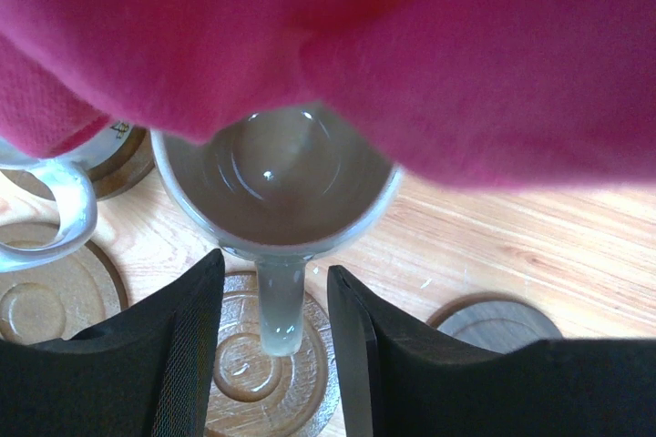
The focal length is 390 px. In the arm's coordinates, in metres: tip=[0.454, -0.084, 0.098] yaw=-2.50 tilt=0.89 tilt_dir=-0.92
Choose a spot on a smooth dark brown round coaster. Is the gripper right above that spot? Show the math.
Smooth dark brown round coaster: pixel (32, 305)
Going straight down, the gripper lands at: (274, 271)
Offset right in the image: about -0.142 m
Offset up in the image: about -0.031 m
Image right, in the arm's axes = (cos(yaw), sin(yaw)) = (cos(-2.50), sin(-2.50)) = (-0.801, -0.598)
Image up, in the arm's axes = (-sin(yaw), cos(yaw)) = (0.598, -0.801)
Move = offset right * image right + offset up * image up = -0.142 * (-0.801, -0.598) + (-0.031) * (0.598, -0.801) = (0.095, 0.110) m
Target = tip + move = (0.454, -0.084) + (0.095, 0.110) = (0.549, 0.026) m
Length of the move = sqrt(0.095^2 + 0.110^2) = 0.145 m
Lined up (within 0.02 m)? 0.145 >= 0.02, so no
